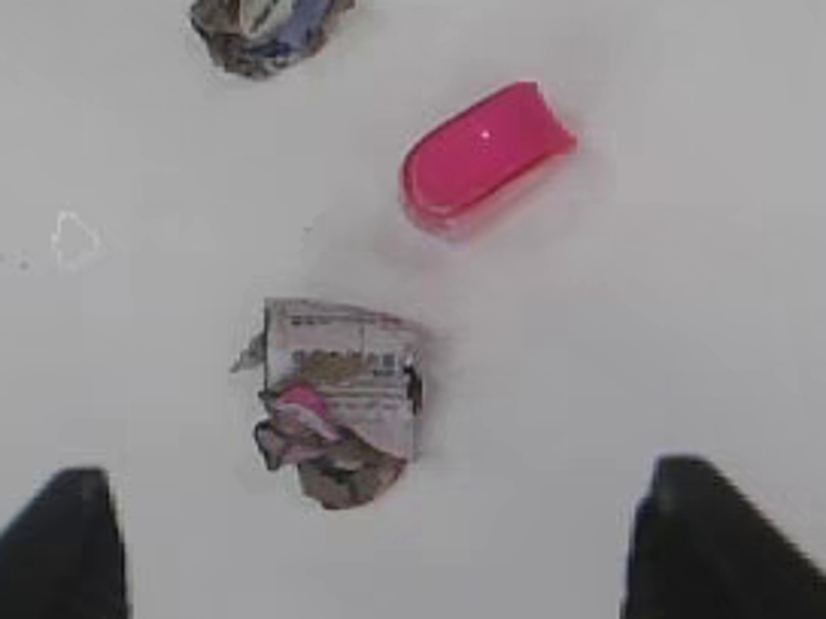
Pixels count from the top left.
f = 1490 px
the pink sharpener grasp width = 2.1 centimeters
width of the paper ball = 3.6 centimeters
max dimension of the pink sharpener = 3.9 centimeters
